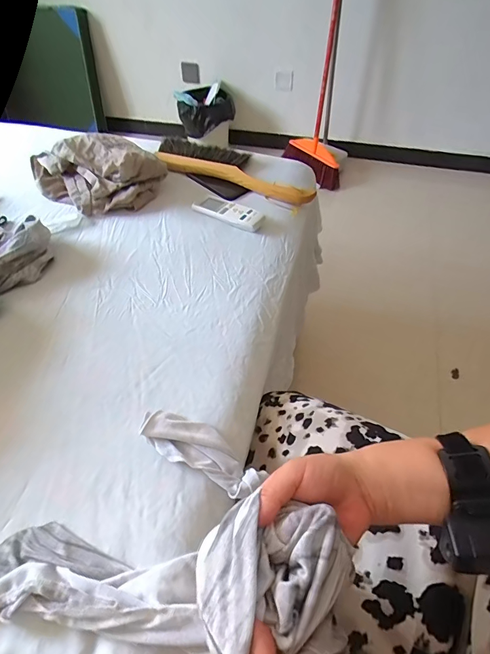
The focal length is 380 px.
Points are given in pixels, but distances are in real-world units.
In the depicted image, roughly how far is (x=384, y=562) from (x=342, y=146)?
2.359 metres

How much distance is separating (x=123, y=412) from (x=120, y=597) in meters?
0.208

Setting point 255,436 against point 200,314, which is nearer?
point 255,436

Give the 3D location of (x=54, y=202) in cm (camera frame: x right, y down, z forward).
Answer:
(-41.1, -26.9, 82.3)

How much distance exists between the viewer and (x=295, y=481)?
302 mm

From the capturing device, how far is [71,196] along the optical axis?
813mm

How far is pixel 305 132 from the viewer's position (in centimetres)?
241.9

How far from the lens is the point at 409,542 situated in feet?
1.286

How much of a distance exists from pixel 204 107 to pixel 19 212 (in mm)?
1614

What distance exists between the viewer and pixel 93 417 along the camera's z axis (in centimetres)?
49.7

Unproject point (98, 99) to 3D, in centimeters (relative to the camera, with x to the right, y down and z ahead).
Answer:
(-88.9, -137.9, 231.7)

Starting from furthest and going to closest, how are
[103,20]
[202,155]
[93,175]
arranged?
[103,20], [202,155], [93,175]

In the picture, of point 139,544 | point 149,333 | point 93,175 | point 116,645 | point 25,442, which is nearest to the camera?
point 116,645

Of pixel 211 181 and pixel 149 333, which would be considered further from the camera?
pixel 211 181

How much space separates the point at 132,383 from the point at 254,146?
2370 millimetres

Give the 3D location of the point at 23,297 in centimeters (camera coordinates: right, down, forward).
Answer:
(-36.7, -4.8, 63.1)

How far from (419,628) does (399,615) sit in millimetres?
18

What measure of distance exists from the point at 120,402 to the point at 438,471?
1.253ft

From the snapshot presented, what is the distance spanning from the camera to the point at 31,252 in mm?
660

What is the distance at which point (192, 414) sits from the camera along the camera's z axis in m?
0.504

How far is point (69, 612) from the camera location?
0.352 m

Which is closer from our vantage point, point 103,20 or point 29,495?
point 29,495

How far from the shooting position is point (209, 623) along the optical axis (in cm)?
25.5
